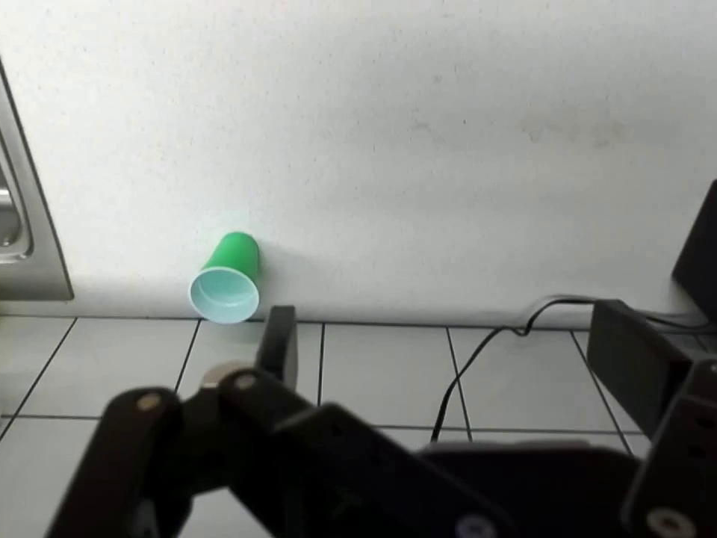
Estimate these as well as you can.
Estimate depth: the surface at 85,341.
Answer: 32.1 in
Estimate depth: the surface at 436,229.
Answer: 31.2 in
Estimate depth: the surface at 7,427.
Answer: 26.0 in
Estimate depth: the surface at 539,307.
Answer: 34.1 in
Estimate depth: the surface at 252,298.
Answer: 29.2 in
